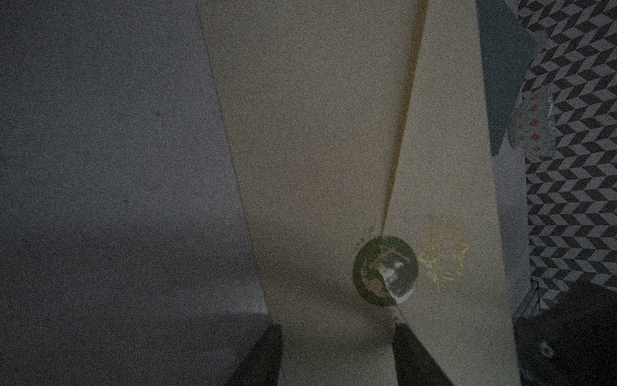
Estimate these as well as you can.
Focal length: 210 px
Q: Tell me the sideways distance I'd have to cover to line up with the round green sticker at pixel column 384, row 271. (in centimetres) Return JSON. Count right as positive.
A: {"right_cm": 2.6}
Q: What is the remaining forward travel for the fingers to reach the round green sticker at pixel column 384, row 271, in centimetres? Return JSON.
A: {"estimate_cm": 1.3}
